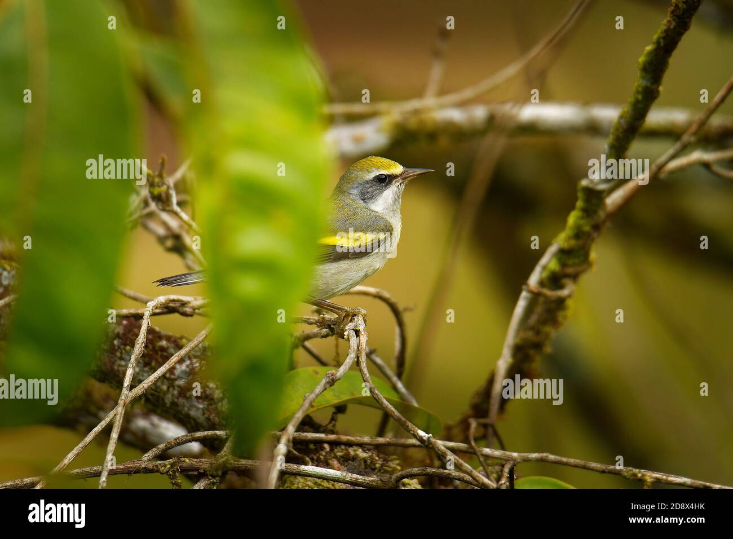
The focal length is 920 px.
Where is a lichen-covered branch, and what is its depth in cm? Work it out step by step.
Position in the image: (173, 384)
Opposite edges: (109, 337), (225, 422)
Span in pixels = √((225 - 109)² + (422 - 337)²) = 144 px
Physical span ≈ 5.1 cm
Depth = focal length × physical span / span in pixels = 920 × 5.1 / 144 = 32.6 cm
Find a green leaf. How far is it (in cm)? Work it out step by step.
Position in the image: (345, 396)
Opposite edges: (285, 385), (439, 419)
Span in pixels = √((439 - 285)² + (419 - 385)²) = 158 px
Physical span ≈ 5.6 cm
Depth = focal length × physical span / span in pixels = 920 × 5.6 / 158 = 32.6 cm
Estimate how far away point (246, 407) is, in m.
0.169
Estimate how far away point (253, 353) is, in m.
0.169
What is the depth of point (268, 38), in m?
0.174
